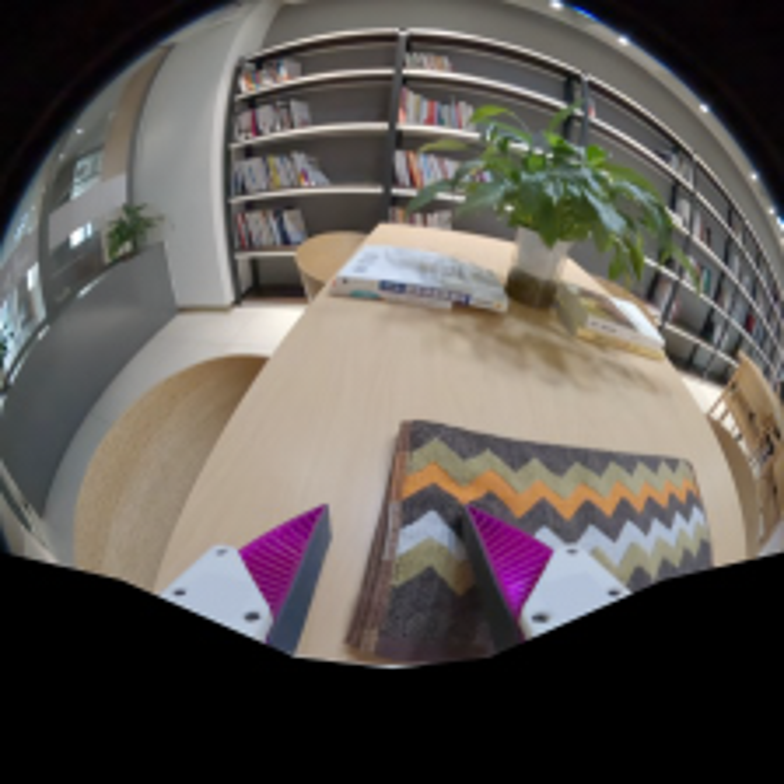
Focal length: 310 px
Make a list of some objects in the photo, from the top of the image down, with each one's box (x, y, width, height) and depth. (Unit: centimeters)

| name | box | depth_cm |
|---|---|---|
| wooden chair | [298, 231, 70, 70] | 74.8 |
| thick white book | [332, 245, 176, 67] | 45.1 |
| yellow book | [556, 284, 109, 70] | 41.2 |
| zigzag patterned cloth | [346, 420, 368, 242] | 20.2 |

